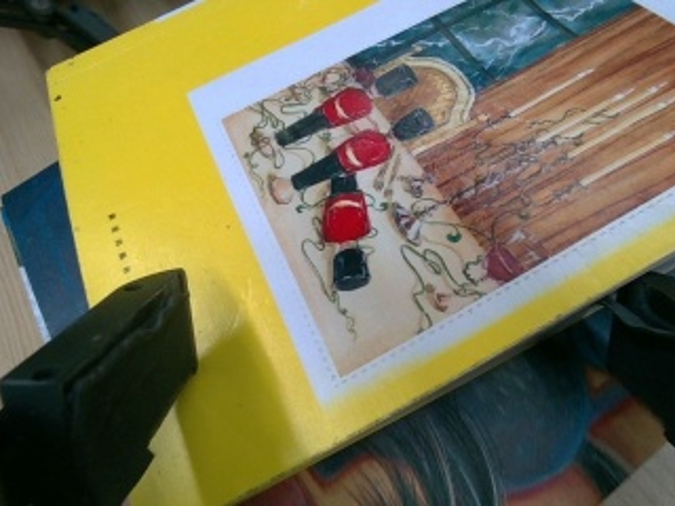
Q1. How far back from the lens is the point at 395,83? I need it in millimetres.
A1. Estimated at 119 millimetres.

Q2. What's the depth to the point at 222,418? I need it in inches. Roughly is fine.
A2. 3 inches from the camera.

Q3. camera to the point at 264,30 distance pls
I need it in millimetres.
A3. 140 millimetres from the camera.

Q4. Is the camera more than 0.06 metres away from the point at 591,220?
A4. yes

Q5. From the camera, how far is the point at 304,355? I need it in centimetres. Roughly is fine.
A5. The camera is 9 centimetres from the point at 304,355.

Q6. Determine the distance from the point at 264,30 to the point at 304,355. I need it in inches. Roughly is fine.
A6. approx 4 inches

